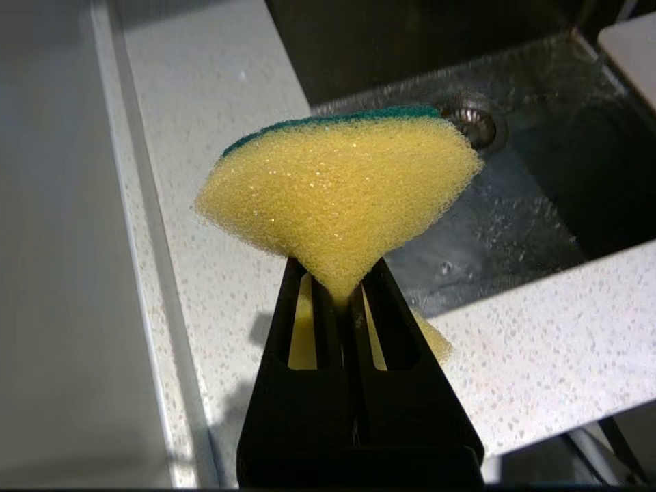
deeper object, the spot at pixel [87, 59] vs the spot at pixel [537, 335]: the spot at pixel [87, 59]
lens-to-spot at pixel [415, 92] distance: 66 centimetres
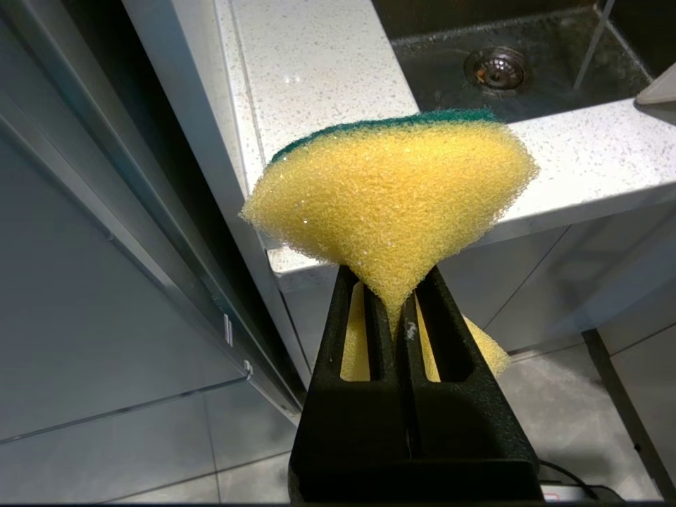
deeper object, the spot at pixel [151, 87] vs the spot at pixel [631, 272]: the spot at pixel [631, 272]
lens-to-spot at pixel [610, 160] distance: 39 centimetres
